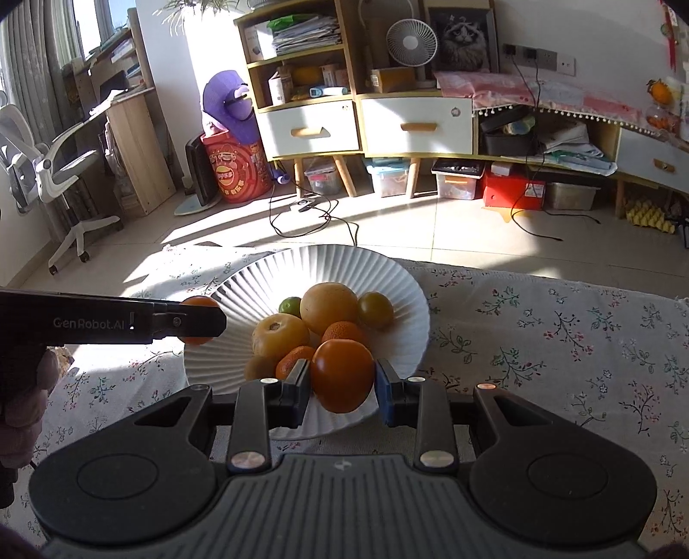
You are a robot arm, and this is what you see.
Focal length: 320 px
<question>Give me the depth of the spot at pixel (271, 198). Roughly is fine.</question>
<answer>About 1302 mm from the camera.</answer>
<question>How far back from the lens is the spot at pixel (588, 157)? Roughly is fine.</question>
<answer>About 743 mm from the camera.</answer>
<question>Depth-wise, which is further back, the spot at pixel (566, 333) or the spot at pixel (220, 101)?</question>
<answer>The spot at pixel (220, 101).</answer>
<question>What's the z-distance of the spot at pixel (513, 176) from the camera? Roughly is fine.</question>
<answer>927 mm from the camera.</answer>
